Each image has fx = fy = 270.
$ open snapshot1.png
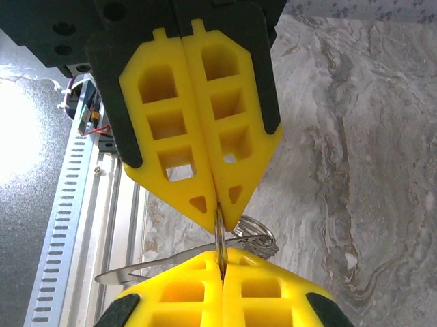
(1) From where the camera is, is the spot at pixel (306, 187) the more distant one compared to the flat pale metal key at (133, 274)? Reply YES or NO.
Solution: YES
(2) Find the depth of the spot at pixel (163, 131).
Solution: Maybe 8.5cm.
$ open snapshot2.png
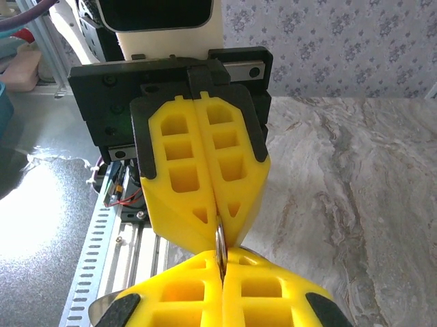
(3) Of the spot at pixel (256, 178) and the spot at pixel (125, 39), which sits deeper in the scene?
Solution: It would be the spot at pixel (125, 39).
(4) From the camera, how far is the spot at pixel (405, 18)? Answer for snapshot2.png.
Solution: The spot at pixel (405, 18) sits about 60.7cm away.
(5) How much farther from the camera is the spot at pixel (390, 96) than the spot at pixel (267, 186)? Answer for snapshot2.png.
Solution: That's about 27.2cm.
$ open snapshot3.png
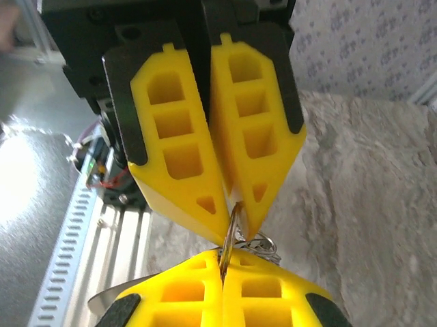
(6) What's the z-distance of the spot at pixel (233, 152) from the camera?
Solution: Estimated at 8.1cm.
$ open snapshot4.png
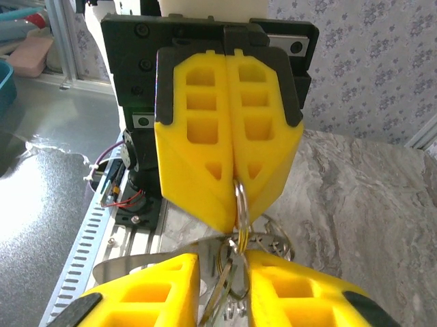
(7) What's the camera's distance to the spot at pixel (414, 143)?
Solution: That's 83.0cm.
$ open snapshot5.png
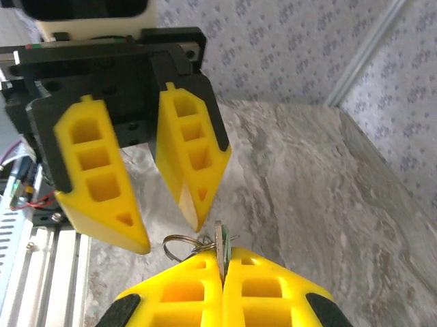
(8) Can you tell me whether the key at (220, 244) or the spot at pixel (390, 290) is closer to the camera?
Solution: The closer one is the key at (220, 244).
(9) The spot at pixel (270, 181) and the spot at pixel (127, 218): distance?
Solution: Around 48.7cm, point to point.
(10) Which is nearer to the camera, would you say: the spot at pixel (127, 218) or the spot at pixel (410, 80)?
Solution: Should be the spot at pixel (127, 218).
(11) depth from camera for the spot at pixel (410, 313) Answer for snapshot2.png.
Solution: 36.4cm from the camera.
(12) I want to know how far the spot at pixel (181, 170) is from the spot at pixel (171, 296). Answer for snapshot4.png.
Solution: Around 3.7cm.
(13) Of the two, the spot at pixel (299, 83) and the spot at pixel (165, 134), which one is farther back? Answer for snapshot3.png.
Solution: Looks like the spot at pixel (299, 83).
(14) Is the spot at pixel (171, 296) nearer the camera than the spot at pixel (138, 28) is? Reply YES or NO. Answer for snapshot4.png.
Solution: YES
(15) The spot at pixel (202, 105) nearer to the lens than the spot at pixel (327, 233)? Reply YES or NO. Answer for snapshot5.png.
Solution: YES
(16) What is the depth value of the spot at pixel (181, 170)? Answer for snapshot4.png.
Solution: 8.5cm, roughly.
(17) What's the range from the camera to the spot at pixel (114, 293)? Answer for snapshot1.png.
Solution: 33.2cm from the camera.
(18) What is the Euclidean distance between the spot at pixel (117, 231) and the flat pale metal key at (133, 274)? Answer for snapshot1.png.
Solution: Straight line: 6.1cm.
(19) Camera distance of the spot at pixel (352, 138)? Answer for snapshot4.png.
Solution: Close to 75.0cm.
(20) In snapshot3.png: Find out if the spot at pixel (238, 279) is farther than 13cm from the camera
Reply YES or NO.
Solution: NO
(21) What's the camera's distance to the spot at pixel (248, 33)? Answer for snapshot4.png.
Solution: The camera is 11.2cm from the spot at pixel (248, 33).
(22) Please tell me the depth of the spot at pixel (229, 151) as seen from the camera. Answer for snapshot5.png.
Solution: Looks like 12.7cm.
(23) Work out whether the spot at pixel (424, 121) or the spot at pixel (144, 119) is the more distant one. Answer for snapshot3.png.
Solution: The spot at pixel (424, 121).
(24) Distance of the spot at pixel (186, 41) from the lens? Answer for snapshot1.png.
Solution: Depth: 7.4cm.
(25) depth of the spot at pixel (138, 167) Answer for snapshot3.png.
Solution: Approximately 7.6cm.
